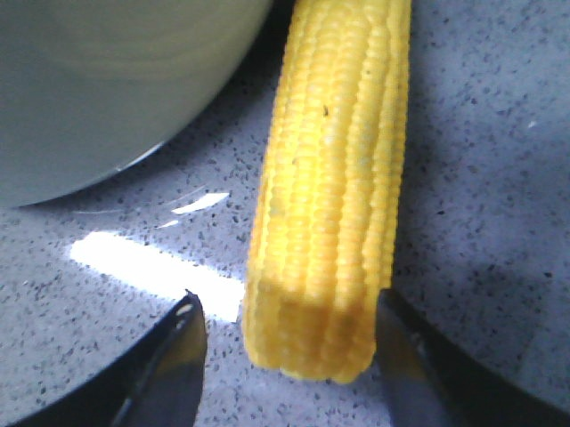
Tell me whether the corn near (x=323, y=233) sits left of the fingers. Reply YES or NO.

NO

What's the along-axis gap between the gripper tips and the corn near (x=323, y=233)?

About 2.2 cm.

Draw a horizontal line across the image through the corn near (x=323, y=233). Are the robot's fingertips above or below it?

Below.

